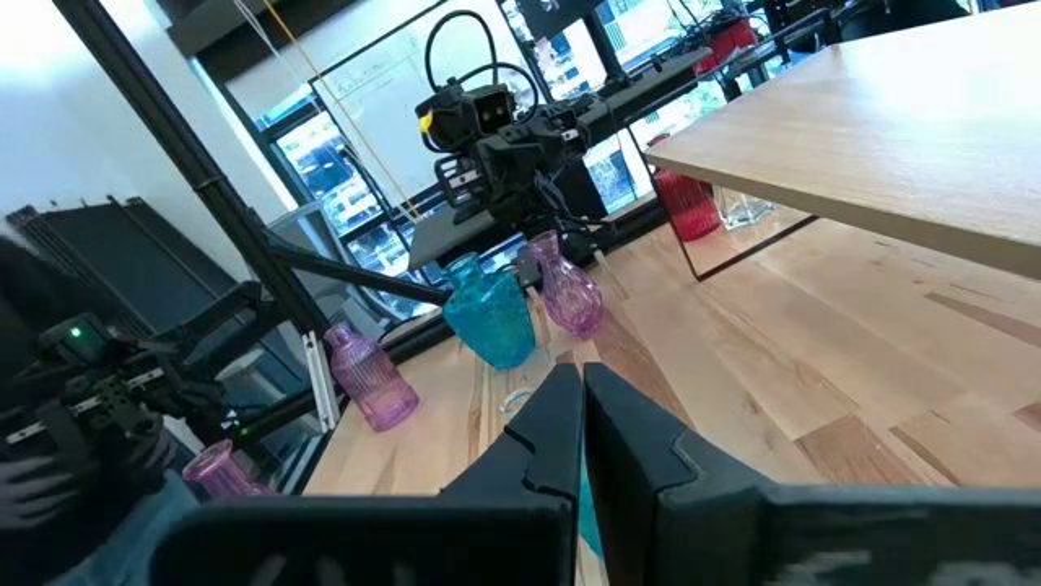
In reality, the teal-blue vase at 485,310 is 0.08 m wide.
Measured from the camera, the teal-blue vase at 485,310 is 0.56 m away.
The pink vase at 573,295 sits 0.57 m from the camera.
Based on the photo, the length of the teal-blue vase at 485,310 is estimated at 0.13 m.
